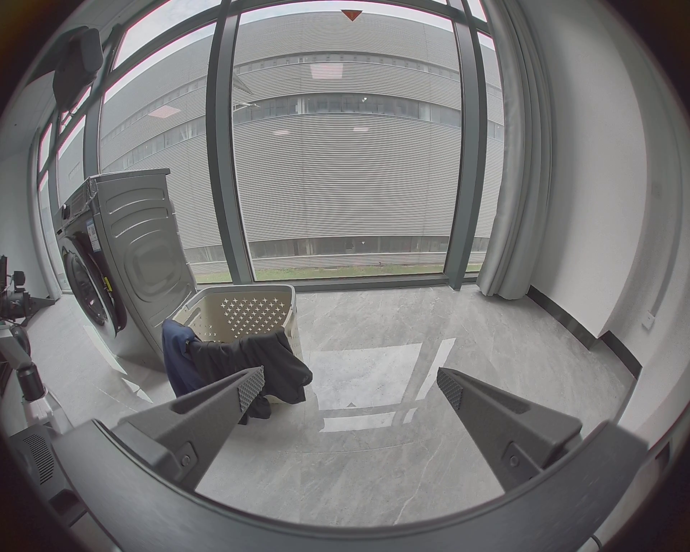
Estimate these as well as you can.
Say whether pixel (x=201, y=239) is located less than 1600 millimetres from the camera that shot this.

yes

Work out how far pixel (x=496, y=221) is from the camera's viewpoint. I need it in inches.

37.4 inches

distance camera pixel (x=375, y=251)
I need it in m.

1.247 metres

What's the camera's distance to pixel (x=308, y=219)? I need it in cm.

111.8 centimetres

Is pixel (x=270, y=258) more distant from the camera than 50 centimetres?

yes

